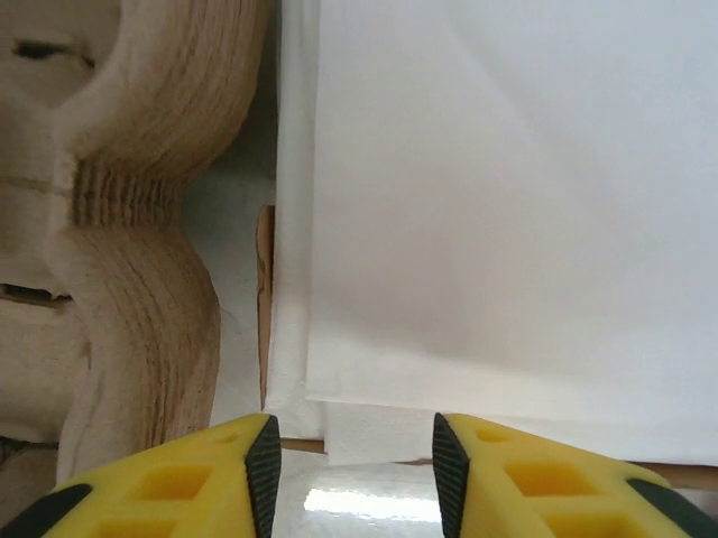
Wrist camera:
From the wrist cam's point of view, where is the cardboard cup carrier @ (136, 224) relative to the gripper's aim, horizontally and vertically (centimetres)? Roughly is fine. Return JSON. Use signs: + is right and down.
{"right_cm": -5, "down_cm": -4}
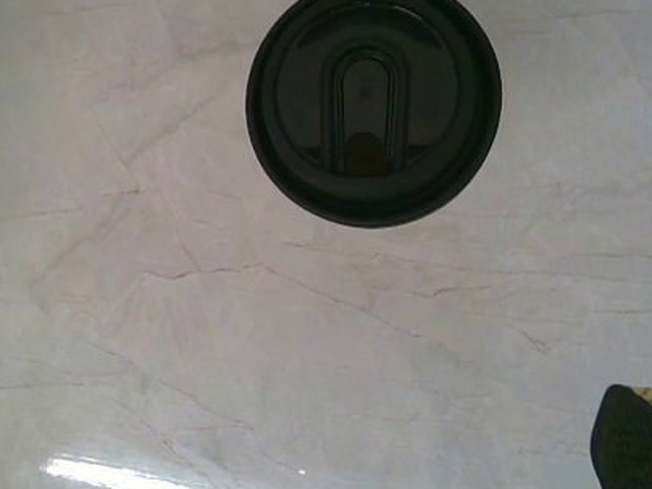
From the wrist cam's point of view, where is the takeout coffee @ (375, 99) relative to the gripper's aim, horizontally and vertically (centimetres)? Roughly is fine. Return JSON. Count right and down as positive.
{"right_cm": 3, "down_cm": 0}
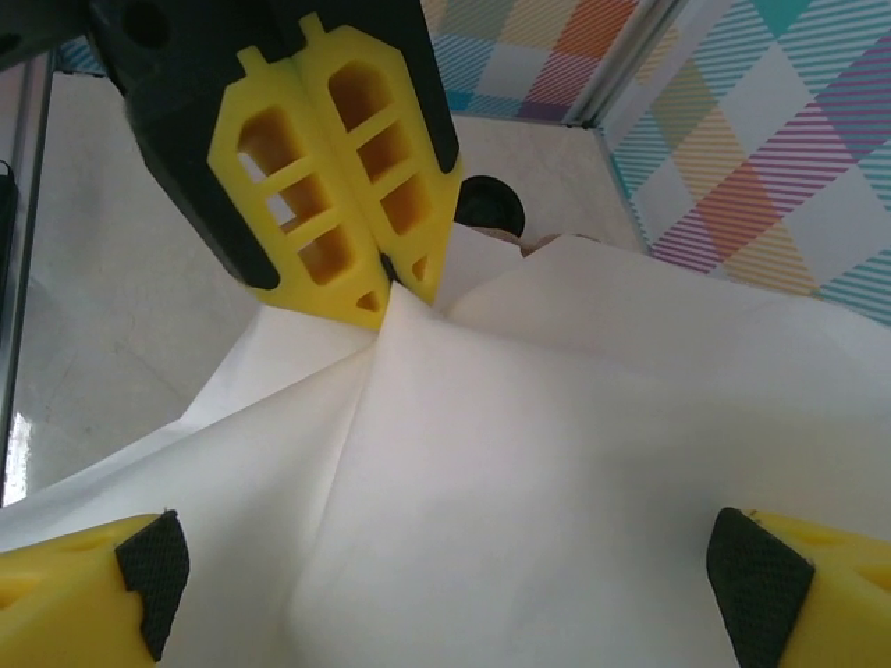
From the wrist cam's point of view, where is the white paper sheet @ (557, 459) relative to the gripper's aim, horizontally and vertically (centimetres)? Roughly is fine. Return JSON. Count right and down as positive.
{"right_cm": 2, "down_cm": 0}
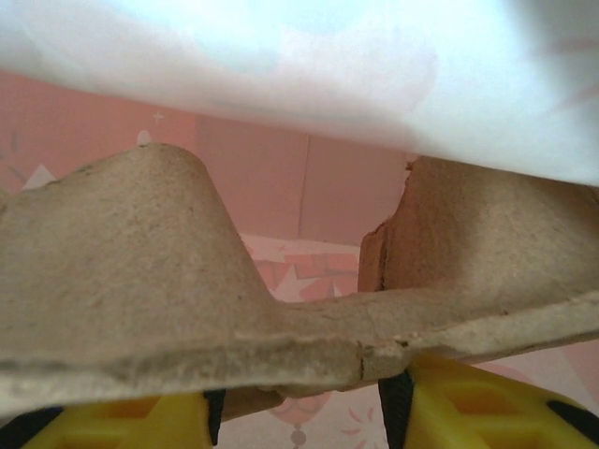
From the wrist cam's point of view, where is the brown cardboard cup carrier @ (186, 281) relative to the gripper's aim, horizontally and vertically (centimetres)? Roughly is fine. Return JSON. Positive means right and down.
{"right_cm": -2, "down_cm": -3}
